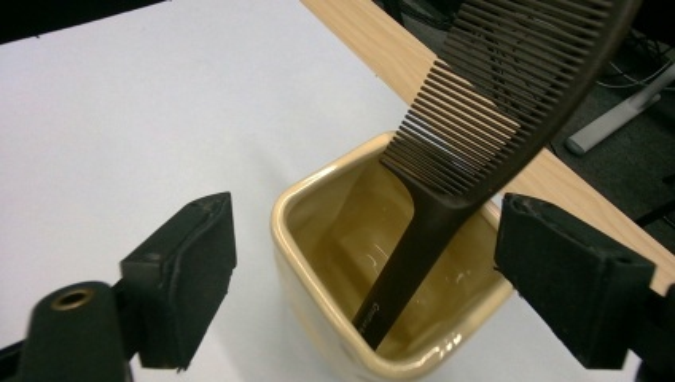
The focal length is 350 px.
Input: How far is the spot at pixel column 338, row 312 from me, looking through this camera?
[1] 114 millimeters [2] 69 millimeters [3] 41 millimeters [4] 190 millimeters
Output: [1]
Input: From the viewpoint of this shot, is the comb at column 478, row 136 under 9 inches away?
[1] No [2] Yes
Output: [2]
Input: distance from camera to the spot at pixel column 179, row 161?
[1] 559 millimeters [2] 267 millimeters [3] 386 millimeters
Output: [2]
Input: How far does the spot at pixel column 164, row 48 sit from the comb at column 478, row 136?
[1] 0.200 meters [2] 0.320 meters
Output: [2]
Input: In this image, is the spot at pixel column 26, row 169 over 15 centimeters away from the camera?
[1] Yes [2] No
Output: [1]
